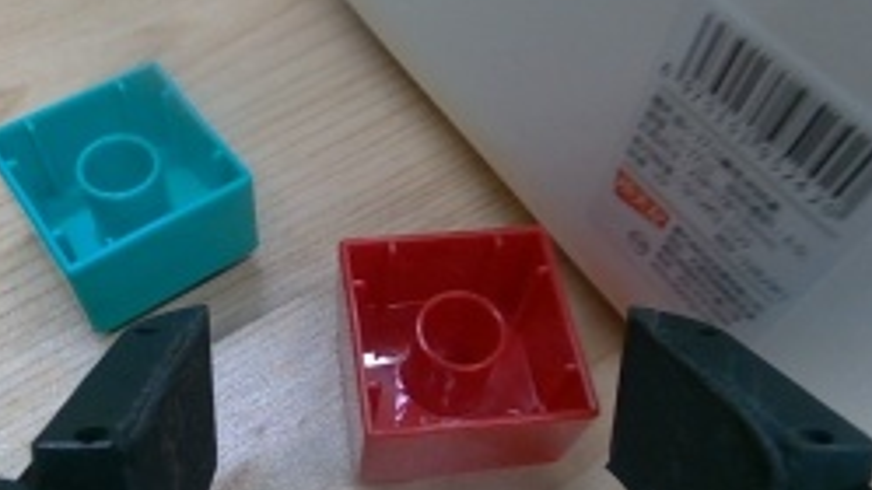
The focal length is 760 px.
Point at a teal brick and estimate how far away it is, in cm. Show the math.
Pixel: (124, 194)
Edges: (76, 95), (194, 285)
Apparent span = √((194 − 76)² + (285 − 95)²) = 224 px
Real span ≈ 3.6 cm
Distance = focal length × real span ÷ apparent span = 760 × 3.6 ÷ 224 = 12.2 cm
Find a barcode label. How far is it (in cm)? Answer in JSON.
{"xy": [758, 148], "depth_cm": 8.1}
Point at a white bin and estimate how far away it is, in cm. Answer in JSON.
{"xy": [723, 61], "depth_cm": 8.0}
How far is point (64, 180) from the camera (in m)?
0.127
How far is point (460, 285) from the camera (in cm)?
11.8
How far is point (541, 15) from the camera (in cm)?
10.2
